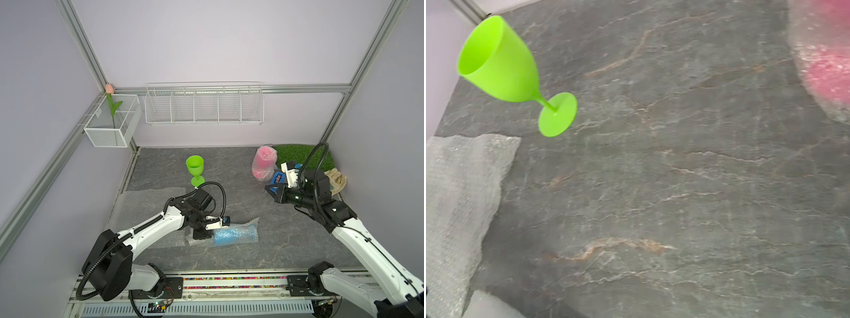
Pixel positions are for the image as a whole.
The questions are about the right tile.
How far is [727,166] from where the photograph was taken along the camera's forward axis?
1.209ft

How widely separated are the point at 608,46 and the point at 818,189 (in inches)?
12.98

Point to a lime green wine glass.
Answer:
(504, 60)

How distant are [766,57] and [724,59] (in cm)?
4.2

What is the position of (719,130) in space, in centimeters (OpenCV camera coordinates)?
(8.0, -2.8, 38.8)

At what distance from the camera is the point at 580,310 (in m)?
0.36

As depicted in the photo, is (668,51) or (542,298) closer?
(542,298)

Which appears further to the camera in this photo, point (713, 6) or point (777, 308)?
point (713, 6)

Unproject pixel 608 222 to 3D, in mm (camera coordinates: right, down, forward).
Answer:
(-37, 70, 392)

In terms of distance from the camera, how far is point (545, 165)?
18.54 inches

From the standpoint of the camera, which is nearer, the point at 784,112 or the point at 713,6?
the point at 784,112

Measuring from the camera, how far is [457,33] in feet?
2.44

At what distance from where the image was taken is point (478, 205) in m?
0.49

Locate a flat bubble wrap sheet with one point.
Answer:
[455,195]

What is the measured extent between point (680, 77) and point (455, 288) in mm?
431

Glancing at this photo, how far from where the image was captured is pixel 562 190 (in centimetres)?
43.9

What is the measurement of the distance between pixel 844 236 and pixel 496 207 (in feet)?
1.34

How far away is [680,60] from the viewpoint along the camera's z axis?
44.8cm

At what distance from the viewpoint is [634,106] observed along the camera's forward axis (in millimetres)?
448
